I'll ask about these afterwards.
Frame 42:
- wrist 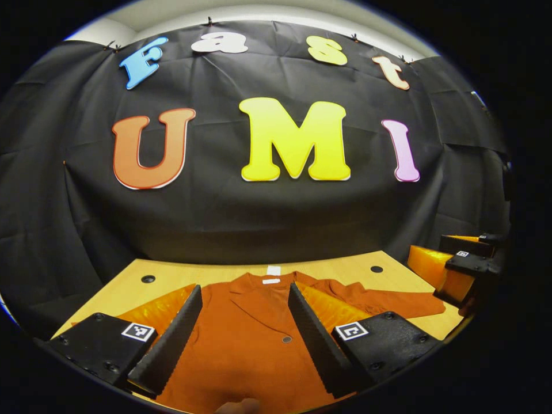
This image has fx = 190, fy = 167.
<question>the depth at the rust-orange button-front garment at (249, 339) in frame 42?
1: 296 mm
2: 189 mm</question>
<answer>1</answer>
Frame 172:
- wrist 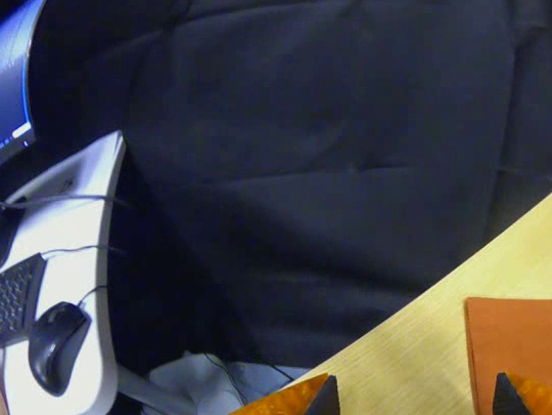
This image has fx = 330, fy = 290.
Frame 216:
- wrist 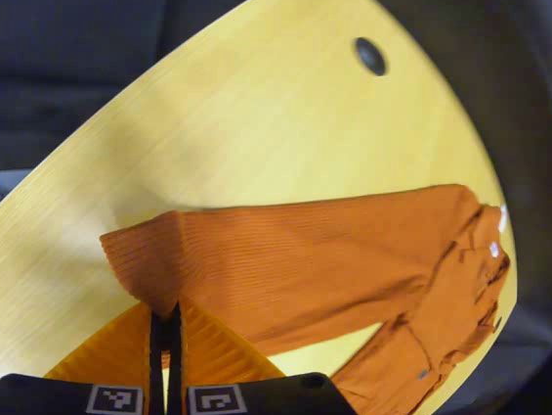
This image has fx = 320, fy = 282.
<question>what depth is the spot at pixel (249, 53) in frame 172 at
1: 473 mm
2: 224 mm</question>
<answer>1</answer>
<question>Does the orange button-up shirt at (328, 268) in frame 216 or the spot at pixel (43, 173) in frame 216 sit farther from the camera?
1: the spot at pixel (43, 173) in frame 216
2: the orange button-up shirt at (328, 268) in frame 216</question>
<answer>2</answer>
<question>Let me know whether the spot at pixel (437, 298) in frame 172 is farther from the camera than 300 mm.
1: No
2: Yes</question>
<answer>1</answer>
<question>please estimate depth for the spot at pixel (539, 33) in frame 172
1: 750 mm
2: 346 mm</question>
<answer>2</answer>
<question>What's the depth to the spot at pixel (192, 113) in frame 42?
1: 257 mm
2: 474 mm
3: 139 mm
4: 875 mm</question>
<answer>2</answer>
